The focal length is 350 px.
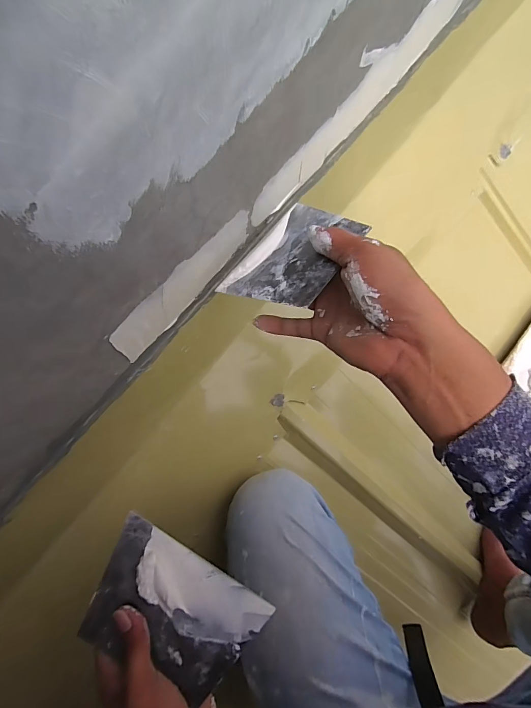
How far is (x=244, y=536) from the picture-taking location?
0.421m

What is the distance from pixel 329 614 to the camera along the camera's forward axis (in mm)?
378

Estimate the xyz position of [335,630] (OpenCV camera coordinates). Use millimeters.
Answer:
(75, 294, 373)

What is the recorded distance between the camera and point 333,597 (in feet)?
1.272

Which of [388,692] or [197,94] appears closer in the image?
[197,94]

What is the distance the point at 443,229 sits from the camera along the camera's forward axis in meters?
0.590

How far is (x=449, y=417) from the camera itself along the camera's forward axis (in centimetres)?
22.0

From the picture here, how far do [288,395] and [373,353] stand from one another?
0.292 meters

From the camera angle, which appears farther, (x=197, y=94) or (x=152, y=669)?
(x=152, y=669)

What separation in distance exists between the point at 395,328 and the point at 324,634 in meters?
0.348

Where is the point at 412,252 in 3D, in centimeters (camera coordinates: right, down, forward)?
(23.8, -16.5, 56.7)

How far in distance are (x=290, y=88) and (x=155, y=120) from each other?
0.113 meters

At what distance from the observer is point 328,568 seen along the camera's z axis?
15.83 inches

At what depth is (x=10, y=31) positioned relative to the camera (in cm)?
9.1

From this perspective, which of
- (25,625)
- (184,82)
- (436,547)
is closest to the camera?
(184,82)

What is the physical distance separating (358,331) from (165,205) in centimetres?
14.2

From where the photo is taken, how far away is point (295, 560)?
0.394m

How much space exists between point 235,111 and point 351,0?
102 mm

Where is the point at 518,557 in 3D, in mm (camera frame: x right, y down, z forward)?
(176, 142, 244)

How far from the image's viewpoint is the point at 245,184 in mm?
256

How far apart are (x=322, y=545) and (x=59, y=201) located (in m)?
0.425

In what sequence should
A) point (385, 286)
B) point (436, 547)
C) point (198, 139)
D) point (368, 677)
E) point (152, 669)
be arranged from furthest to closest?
point (436, 547) → point (368, 677) → point (152, 669) → point (385, 286) → point (198, 139)
